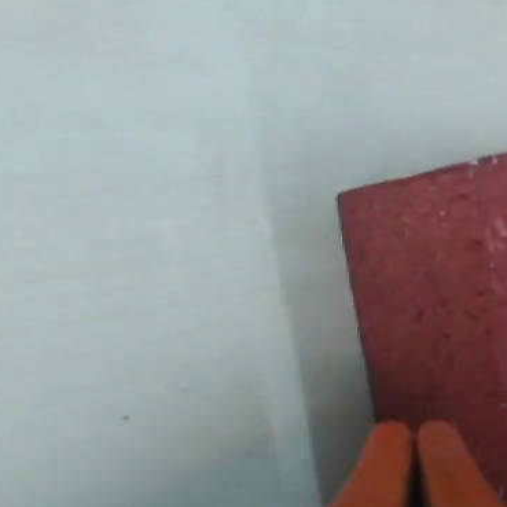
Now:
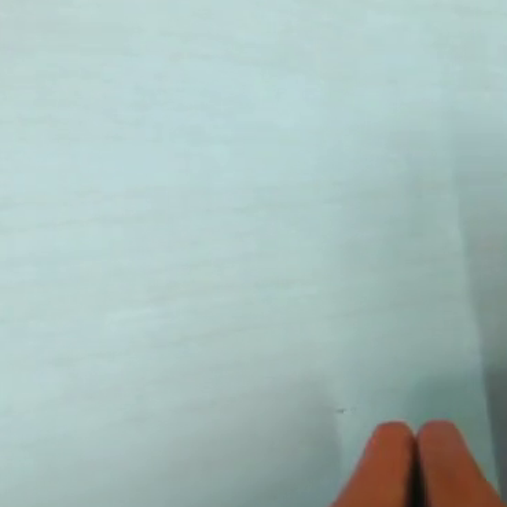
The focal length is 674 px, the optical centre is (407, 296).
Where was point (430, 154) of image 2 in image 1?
[232, 137]
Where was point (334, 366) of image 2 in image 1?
[120, 368]
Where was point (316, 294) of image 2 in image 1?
[95, 291]
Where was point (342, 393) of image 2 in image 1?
[132, 398]
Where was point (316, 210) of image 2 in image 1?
[92, 198]
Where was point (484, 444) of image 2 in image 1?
[304, 443]
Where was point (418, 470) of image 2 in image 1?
on the gripper
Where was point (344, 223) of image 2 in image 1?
[128, 212]
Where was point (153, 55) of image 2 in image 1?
out of view
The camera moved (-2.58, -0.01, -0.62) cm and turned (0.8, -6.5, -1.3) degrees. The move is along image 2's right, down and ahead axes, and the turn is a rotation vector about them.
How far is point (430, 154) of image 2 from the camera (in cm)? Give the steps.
In image 1: (232, 137)
Lens distortion: small
With the camera's turn undone = (232, 137) rotated by (-0.8, 6.5, 1.3) degrees = (315, 147)
Shift in x = 315 - 430 = -115 px
Pixels from centre = 315 - 407 = -92 px
Depth = (focal length · move right - pixels from centre · move ahead) / shift = (674 · (-2.58) - (-92) · (-0.62)) / (-115) = (-1738.92 - 57.04) / (-115) = -1795.96 / (-115) = 15.6 cm
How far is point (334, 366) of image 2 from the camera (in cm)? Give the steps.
In image 1: (120, 368)
Lens distortion: small
With the camera's turn undone = (120, 368) rotated by (-0.8, 6.5, 1.3) degrees = (205, 369)
Shift in x = 205 - 334 = -129 px
Pixels from centre = 205 - 407 = -202 px
Depth = (focal length · move right - pixels from centre · move ahead) / shift = (674 · (-2.58) - (-202) · (-0.62)) / (-129) = (-1738.92 - 125.24) / (-129) = -1864.16 / (-129) = 14.5 cm
